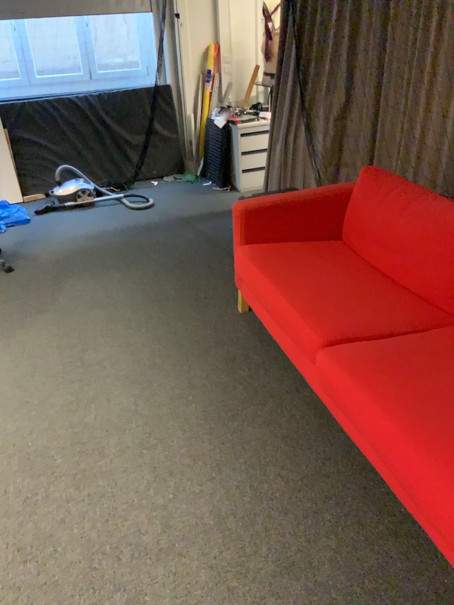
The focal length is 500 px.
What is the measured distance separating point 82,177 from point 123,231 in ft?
4.03

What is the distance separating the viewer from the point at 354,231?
2.56m

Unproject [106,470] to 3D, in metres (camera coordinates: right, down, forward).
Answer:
(-0.44, 0.64, 1.87)

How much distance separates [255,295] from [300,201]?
22.8 inches

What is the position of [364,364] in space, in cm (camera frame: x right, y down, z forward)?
(47, 23, 170)

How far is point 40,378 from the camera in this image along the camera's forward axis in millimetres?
2379

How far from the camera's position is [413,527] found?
62.8 inches

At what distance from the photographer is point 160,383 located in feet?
7.59

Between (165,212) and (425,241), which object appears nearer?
(425,241)

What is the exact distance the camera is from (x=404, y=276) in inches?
86.6

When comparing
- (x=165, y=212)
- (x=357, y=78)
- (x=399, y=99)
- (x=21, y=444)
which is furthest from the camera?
(x=165, y=212)

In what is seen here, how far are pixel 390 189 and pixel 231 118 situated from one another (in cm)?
267

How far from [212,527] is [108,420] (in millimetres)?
685

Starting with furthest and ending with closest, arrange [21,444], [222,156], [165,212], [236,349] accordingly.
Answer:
[222,156] > [165,212] > [236,349] > [21,444]

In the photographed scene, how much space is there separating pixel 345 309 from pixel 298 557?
0.92 meters

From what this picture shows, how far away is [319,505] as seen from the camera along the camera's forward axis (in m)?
1.69

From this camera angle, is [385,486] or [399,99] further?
[399,99]

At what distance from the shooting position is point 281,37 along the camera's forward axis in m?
3.51

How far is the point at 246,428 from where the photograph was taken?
203 centimetres

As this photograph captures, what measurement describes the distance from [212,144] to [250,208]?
270 centimetres

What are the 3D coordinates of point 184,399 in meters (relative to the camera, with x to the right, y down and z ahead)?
(-0.18, 0.45, 2.20)

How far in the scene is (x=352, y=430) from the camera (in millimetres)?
1575
